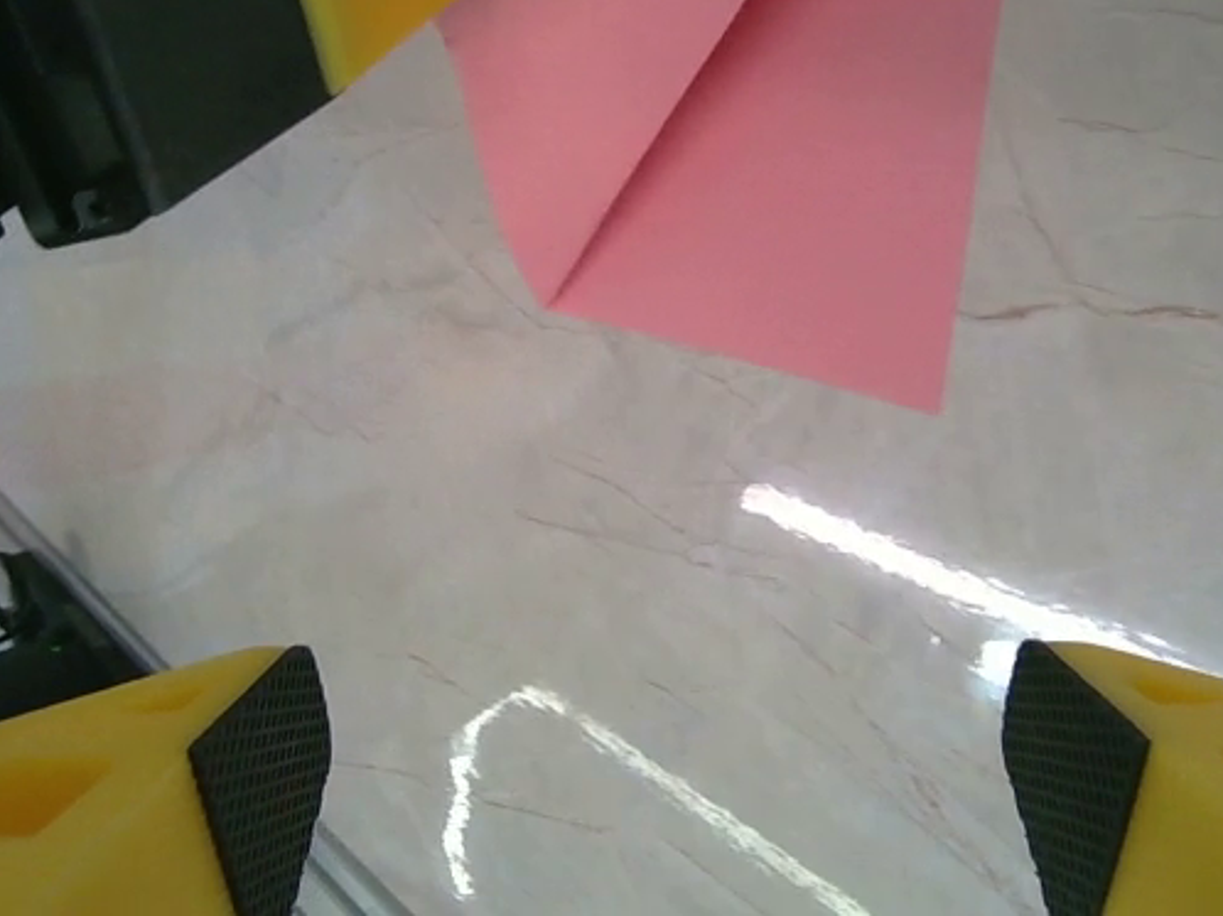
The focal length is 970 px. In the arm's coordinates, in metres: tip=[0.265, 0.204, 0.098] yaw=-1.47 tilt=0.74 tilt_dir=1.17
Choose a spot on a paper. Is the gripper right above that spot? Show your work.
Paper: pixel (728, 18)
Spot straight below the gripper: (997, 481)
Offset right in the picture ≈ -0.051 m
Offset up in the picture ≈ 0.081 m
Picture right, in the arm's axes = (cos(yaw), sin(yaw)) = (cos(-1.47), sin(-1.47)) = (0.101, -0.995)
Picture up, in the arm's axes = (-sin(yaw), cos(yaw)) = (0.995, 0.101)
Move = offset right × picture right + offset up × picture up = -0.051 × (0.101, -0.995) + 0.081 × (0.995, 0.101) = (0.075, 0.059) m
New position = tip + move = (0.265, 0.204) + (0.075, 0.059) = (0.340, 0.263) m
Distance to move = √(0.075² + 0.059²) = 0.095 m
Lined up (within 0.02 m)? 0.095 ≥ 0.02, so no
